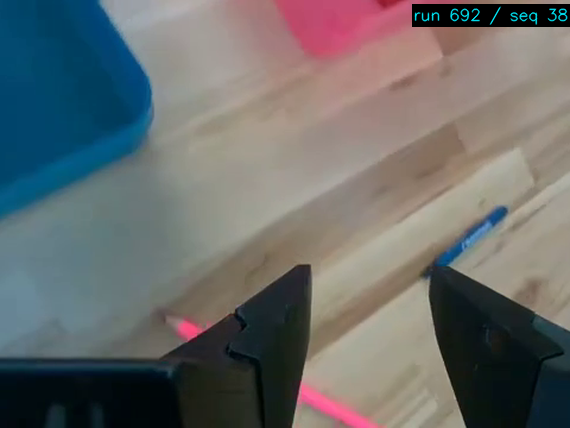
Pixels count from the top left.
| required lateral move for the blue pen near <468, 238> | right |
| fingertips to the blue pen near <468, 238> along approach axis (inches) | 6.7 |
